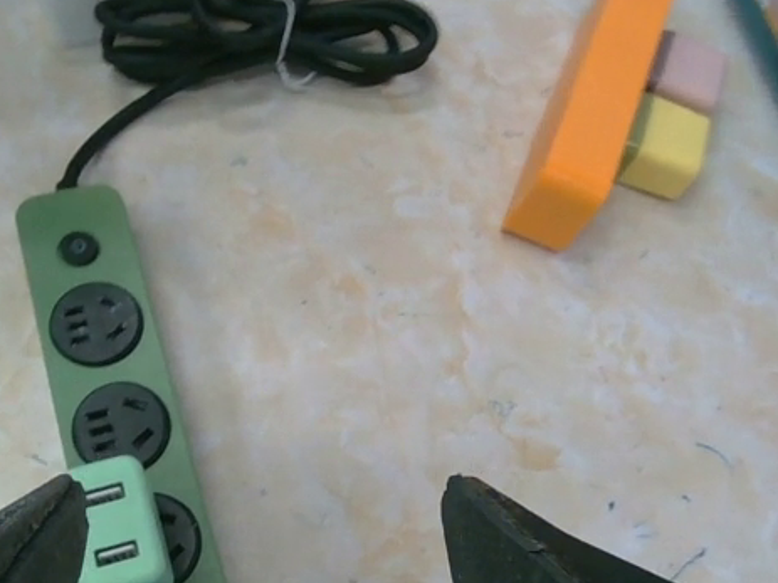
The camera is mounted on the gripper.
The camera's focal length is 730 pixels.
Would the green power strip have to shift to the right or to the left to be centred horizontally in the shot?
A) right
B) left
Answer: A) right
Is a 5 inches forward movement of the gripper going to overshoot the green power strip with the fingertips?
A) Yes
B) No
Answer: B) No
